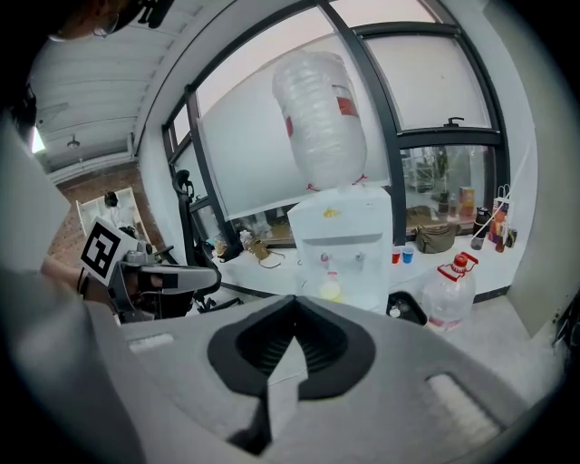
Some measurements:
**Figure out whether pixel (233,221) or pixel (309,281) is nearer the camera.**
Pixel (309,281) is nearer the lens.

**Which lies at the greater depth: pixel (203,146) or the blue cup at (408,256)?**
Pixel (203,146) is more distant.

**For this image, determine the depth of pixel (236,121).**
That's 102.4cm.

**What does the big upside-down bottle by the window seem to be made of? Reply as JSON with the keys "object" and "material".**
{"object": "bottle", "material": "clear plastic"}

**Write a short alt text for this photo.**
Gripper facing a water dispenser by a window

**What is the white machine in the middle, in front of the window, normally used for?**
Dispensing drinking water

